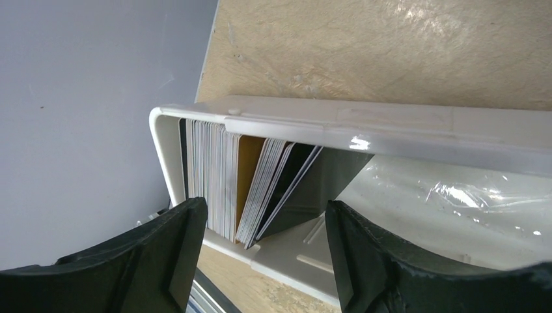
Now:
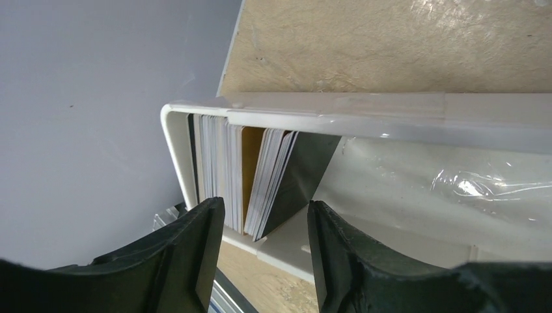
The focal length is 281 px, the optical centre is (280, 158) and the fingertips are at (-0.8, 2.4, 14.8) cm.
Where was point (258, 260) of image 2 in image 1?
[251, 269]
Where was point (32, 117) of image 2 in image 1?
out of view
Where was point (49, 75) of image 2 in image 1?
[15, 73]
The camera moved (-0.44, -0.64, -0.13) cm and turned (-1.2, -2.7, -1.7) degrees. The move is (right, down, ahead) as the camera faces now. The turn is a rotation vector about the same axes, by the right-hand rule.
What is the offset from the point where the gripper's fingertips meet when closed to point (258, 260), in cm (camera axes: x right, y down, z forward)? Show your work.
Same point in image 1: (251, 269)
Lens distortion: small
Without the rotation = (251, 269) rotated by (1.2, 2.7, 1.7) degrees = (261, 261)
Shift in x = 261 - 258 = 3 px, too small to triangulate
Depth ≈ 29.9 cm
Right of the camera = (x - centre x) × depth / focal length = (258 - 280) × 29.9 / 281 = -2.3 cm
Down from the camera = (y - centre y) × depth / focal length = (260 - 158) × 29.9 / 281 = 10.9 cm
Offset = (right, down, depth) - fingertips = (-2.3, 10.9, 29.9) - (-0.8, 2.4, 14.8) = (-1.5, 8.5, 15.1) cm
Is that point where the fingertips would close? no
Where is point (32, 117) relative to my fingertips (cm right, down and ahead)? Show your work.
Same point in image 1: out of view, so can't triangulate
Depth ≈ 18.6 cm
Right of the camera ≈ -16.7 cm
Down from the camera ≈ -2.8 cm
Offset = (right, down, depth) - fingertips = (-16.7, -2.8, 18.6) - (-0.8, 2.4, 14.8) = (-15.9, -5.2, 3.8) cm
Is that point where the fingertips would close? no
